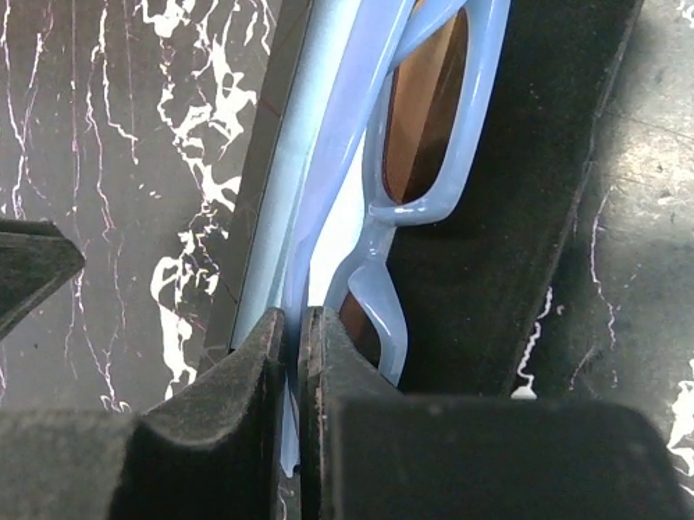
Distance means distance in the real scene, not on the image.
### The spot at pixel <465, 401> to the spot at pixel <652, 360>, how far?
Roughly 13.2 cm.

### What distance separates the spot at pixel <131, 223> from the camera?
Roughly 23.8 cm.

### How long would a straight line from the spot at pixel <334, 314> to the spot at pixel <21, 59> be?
Roughly 24.6 cm.

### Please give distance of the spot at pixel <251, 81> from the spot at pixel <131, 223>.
Roughly 8.5 cm.

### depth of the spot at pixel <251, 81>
Roughly 20.4 cm.

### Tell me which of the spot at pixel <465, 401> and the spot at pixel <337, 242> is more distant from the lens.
The spot at pixel <337, 242>.

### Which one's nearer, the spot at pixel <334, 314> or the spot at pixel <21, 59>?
The spot at pixel <334, 314>.

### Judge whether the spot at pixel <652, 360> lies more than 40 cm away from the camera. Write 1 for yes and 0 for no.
0

